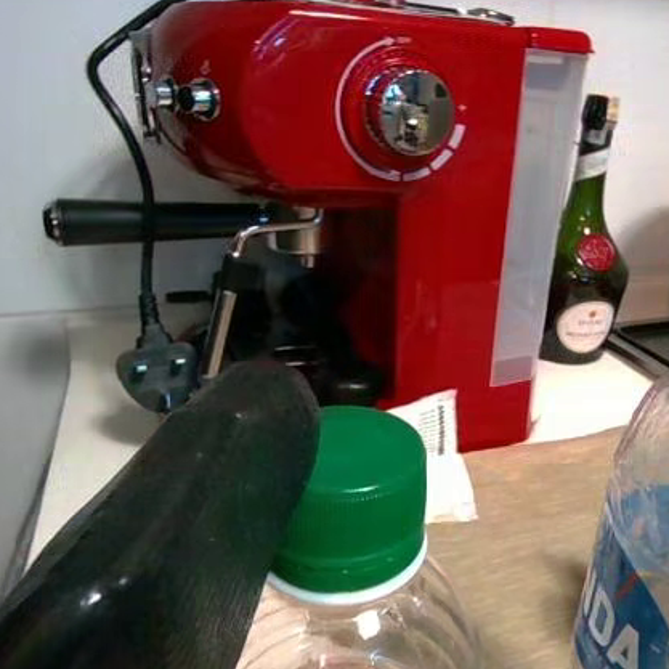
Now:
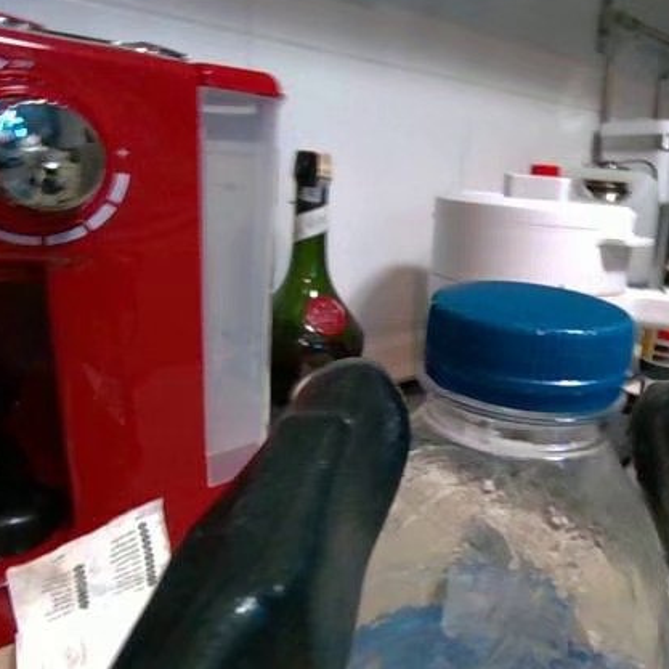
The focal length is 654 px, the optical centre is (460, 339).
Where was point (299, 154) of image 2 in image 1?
[588, 99]
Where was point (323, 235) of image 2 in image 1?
[602, 175]
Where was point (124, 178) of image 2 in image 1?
[460, 128]
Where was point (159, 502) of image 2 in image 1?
[454, 392]
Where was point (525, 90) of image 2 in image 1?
out of view
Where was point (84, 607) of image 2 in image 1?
hidden
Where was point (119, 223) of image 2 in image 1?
[453, 165]
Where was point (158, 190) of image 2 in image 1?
[483, 138]
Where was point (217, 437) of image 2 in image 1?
[503, 347]
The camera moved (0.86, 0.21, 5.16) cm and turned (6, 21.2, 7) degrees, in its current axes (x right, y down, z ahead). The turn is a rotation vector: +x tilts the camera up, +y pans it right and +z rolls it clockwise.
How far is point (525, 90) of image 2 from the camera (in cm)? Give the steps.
Match in image 1: out of view, so can't triangulate
Depth ≈ 84.6 cm
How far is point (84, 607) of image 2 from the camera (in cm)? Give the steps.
Match in image 1: hidden, so can't triangulate
Depth ≈ 31.3 cm
